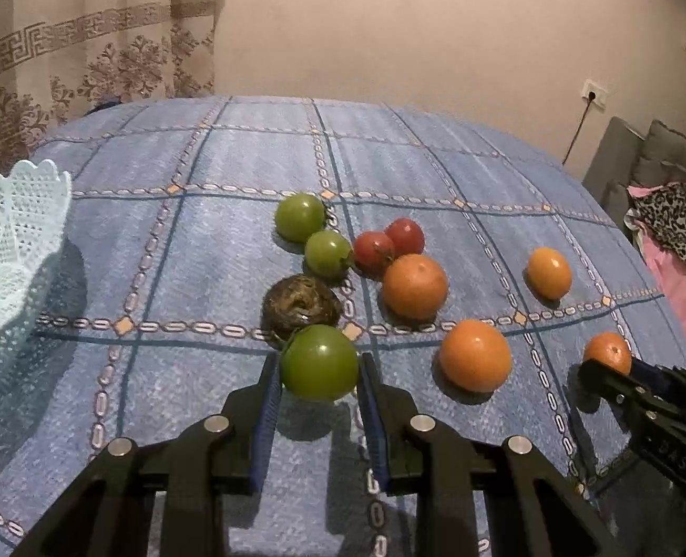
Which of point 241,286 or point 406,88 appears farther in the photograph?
point 406,88

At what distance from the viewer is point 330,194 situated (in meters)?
0.262

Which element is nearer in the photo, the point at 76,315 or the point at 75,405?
the point at 75,405

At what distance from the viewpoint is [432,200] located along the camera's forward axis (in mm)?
286

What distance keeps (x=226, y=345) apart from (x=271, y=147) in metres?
0.219

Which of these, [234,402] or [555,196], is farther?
[555,196]

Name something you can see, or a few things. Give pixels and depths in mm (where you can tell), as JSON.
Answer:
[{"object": "grey sofa", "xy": [646, 159]}, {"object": "plain beige wall", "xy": [399, 18], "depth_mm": 797}, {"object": "bench", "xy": [226, 233], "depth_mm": 209}, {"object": "cream curtain", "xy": [58, 60]}]

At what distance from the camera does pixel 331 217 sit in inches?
9.62

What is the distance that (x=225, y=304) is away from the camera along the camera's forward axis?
0.561 feet

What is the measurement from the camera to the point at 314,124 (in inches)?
14.25

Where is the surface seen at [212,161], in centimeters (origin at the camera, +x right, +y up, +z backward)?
(-11.7, 10.7, -26.3)

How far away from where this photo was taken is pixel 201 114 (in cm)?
34.0

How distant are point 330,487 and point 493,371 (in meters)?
0.096

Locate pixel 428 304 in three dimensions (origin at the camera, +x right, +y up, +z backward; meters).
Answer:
(0.047, -0.014, -0.175)

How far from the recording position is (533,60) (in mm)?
879

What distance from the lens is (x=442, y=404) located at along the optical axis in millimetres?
157

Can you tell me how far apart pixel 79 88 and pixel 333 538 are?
27.03 inches

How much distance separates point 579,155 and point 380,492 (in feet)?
5.497
